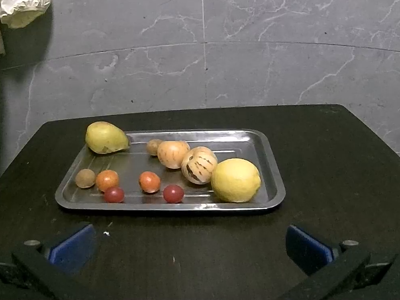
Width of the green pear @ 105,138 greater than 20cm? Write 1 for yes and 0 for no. 0
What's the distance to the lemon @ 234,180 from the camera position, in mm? I'd say 329mm.
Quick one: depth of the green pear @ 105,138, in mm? 438mm or so.
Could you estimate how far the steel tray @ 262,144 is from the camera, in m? It's 0.433m away.
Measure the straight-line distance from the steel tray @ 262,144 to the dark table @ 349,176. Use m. Roughly 0.136m in a straight line.
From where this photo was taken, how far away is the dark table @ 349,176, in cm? I'd say 39.3cm.
